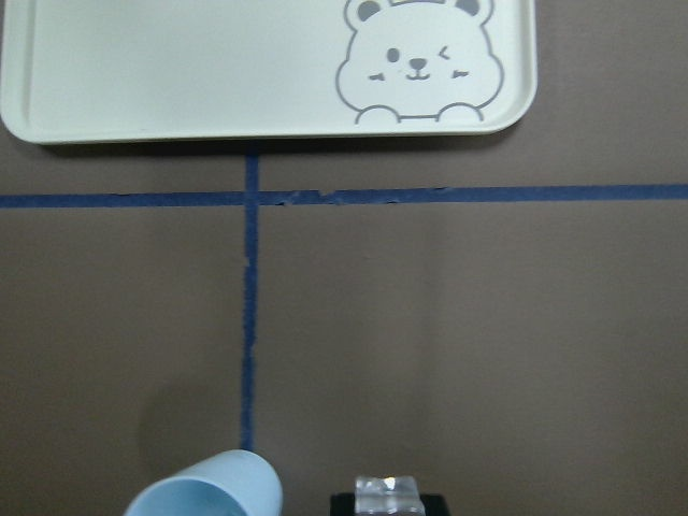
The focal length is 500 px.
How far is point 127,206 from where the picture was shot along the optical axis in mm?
358

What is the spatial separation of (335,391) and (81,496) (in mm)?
194

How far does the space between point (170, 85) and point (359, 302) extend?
208mm

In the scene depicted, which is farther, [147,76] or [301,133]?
[147,76]

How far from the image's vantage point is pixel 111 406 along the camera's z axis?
347mm

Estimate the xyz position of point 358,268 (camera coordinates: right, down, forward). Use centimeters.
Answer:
(0.9, 0.8, 33.5)

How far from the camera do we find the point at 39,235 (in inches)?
14.32

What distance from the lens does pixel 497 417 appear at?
1.043 feet

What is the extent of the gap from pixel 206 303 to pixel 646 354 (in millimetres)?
288

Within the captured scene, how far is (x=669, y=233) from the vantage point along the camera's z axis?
0.315 meters

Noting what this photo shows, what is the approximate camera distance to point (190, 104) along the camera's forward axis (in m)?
0.357

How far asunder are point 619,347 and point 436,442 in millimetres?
130

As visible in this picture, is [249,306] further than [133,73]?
No

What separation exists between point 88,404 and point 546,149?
1.178 ft

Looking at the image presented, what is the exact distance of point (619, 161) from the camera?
1.056ft

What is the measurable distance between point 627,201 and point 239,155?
26.1 centimetres

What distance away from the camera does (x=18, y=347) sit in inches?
14.10

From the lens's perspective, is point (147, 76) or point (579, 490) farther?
point (147, 76)

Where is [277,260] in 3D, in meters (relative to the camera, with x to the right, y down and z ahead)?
(-0.046, 0.003, 0.342)

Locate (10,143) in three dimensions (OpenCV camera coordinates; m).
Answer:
(-0.252, -0.085, 0.373)

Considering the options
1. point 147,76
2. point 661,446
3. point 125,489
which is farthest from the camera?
point 147,76

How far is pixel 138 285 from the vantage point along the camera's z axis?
1.155ft

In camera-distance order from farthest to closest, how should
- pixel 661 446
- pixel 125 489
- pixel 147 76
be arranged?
pixel 147 76
pixel 125 489
pixel 661 446
